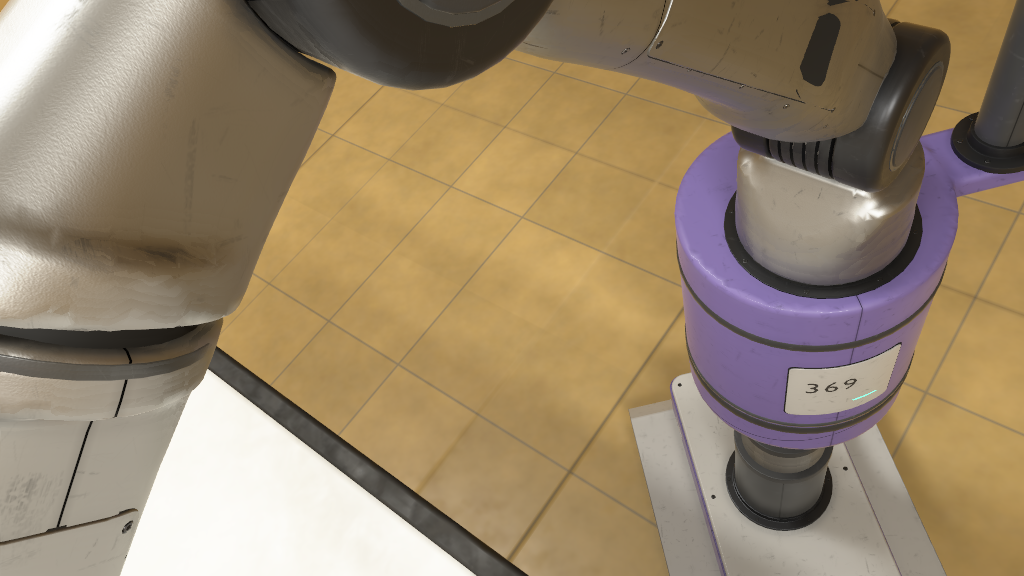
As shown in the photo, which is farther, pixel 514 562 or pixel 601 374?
pixel 601 374

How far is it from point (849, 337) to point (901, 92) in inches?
11.43

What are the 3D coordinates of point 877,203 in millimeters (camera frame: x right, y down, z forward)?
(332, -77, 691)

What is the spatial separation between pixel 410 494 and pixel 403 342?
48.77 inches

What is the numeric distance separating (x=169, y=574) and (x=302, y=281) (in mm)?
1509

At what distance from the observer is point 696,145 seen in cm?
236.5

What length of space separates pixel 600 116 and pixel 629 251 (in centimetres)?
58.5

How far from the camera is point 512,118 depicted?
8.657 feet

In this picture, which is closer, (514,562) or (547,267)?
(514,562)

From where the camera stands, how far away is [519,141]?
2.564 meters

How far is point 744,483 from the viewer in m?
1.402

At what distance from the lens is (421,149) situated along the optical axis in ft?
8.721

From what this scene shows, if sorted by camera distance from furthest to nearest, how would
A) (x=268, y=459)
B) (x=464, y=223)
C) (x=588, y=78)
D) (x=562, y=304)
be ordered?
(x=588, y=78) → (x=464, y=223) → (x=562, y=304) → (x=268, y=459)

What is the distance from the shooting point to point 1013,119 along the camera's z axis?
767 millimetres

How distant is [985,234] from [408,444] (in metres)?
1.586

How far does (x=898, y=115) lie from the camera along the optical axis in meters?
0.591

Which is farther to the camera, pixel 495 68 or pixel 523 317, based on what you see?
pixel 495 68

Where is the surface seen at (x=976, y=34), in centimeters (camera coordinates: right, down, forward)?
(143.6, -78.4, 235.4)

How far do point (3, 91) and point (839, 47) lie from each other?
1.494 ft

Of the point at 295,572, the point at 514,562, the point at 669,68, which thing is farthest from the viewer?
the point at 514,562

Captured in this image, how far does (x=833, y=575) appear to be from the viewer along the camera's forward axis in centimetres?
137.0

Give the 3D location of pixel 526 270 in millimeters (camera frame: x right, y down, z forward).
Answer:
(43, -52, 2241)

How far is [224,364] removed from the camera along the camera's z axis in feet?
3.850
